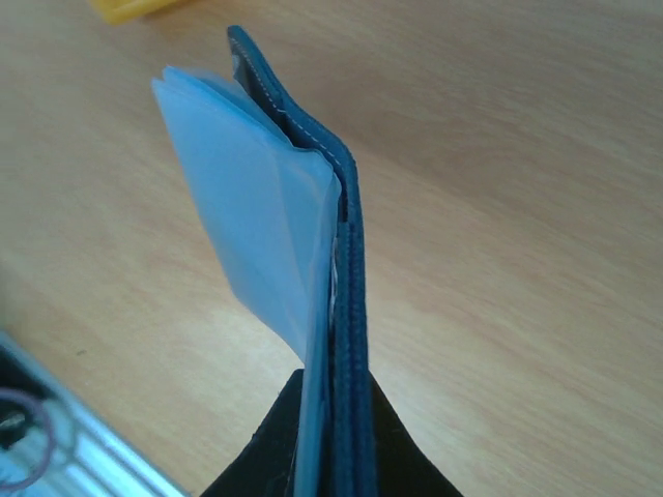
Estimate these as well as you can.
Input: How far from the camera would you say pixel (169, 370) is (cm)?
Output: 33.9
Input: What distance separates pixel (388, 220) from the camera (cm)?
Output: 29.4
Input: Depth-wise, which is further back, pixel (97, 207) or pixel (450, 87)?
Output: pixel (97, 207)
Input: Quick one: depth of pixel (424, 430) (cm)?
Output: 28.6
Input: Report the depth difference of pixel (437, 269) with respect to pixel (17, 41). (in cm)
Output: -10.1
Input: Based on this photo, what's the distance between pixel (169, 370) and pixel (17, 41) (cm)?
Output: 34.4
